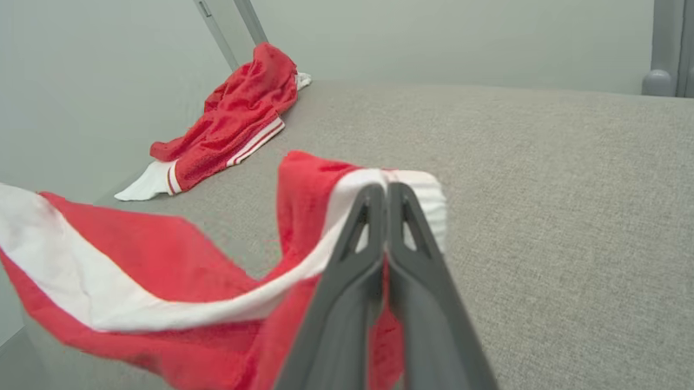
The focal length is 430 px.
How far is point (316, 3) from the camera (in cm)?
97.7
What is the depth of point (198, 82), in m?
1.071
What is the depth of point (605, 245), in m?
0.264
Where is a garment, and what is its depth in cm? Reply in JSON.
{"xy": [237, 125], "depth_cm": 51.9}
